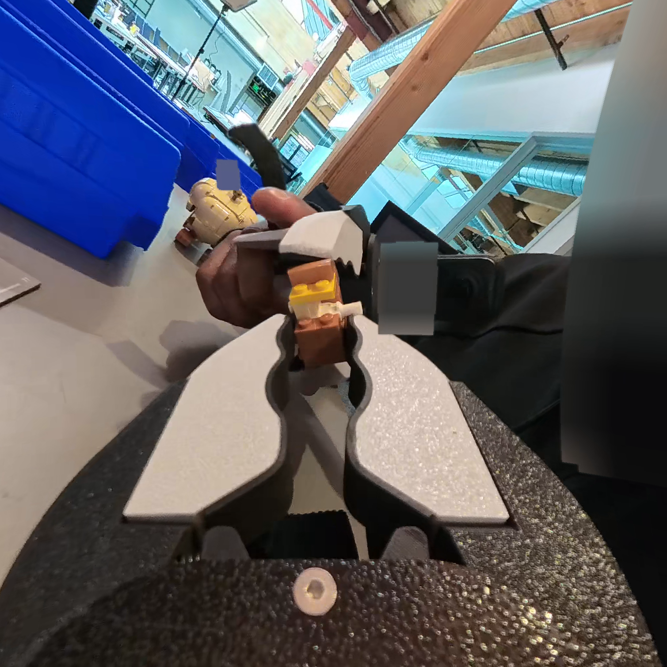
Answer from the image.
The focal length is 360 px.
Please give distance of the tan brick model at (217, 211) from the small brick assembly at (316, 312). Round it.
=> approx. 11 inches
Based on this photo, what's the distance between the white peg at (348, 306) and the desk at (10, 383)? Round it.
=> approx. 6 inches
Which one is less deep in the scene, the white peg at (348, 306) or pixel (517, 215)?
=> the white peg at (348, 306)
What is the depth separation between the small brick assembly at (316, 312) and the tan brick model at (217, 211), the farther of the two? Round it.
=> approx. 9 inches
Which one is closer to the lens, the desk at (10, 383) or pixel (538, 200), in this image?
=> the desk at (10, 383)
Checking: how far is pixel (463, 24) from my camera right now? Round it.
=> approx. 60 inches
